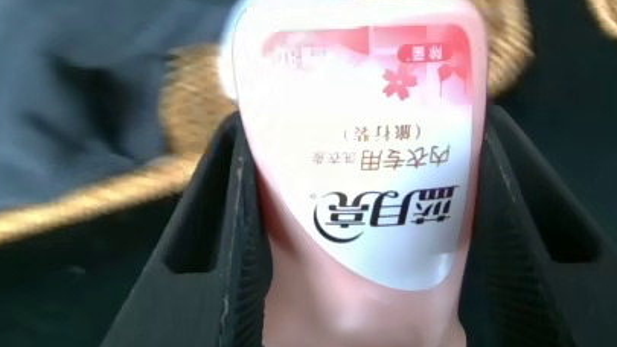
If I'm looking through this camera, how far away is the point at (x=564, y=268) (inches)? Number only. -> 3
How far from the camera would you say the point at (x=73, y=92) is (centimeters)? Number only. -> 19
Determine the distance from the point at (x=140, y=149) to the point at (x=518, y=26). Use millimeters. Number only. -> 162
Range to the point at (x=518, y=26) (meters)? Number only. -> 0.17
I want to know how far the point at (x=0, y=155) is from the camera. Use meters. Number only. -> 0.17
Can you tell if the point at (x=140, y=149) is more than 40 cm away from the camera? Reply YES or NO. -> NO
